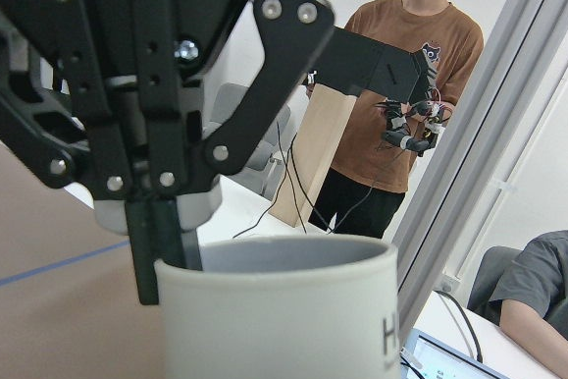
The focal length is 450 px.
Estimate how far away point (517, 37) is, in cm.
43.5
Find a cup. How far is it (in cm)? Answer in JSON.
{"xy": [285, 324], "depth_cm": 10.6}
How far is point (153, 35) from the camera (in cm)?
12.5
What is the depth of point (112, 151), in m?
0.136
